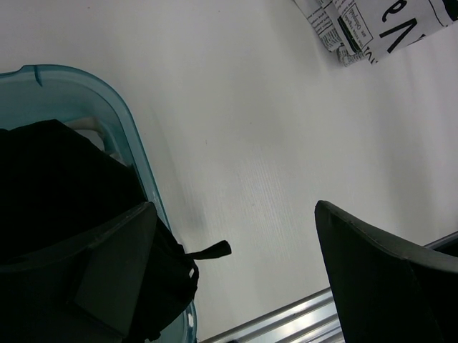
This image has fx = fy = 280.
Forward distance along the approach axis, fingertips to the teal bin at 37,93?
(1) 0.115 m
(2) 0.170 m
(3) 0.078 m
2

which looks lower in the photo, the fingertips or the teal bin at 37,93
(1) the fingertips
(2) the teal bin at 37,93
1

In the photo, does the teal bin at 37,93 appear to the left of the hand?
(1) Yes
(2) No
1

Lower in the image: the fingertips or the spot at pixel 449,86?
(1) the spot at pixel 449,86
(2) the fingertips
2

